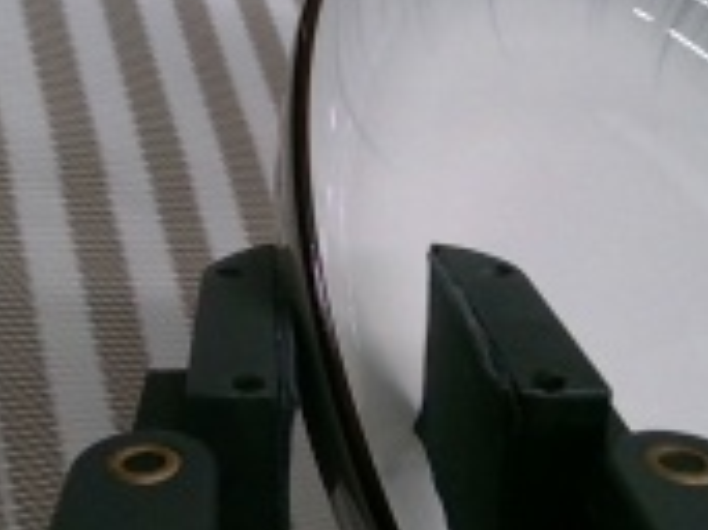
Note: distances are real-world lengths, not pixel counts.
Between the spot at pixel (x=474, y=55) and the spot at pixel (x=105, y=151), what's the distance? As the crow flies, the spot at pixel (x=474, y=55) to the spot at pixel (x=105, y=151) is 3.6 inches.
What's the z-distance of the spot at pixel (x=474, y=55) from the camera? In camera coordinates, the spot at pixel (x=474, y=55) has a depth of 6.7 inches.
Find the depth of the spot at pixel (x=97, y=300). The depth of the spot at pixel (x=97, y=300) is 7.4 inches.
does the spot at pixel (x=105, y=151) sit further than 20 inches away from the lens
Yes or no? No.
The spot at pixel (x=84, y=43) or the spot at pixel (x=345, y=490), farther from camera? Ranking the spot at pixel (x=84, y=43) and the spot at pixel (x=345, y=490) by depth, the farther comes out as the spot at pixel (x=84, y=43).
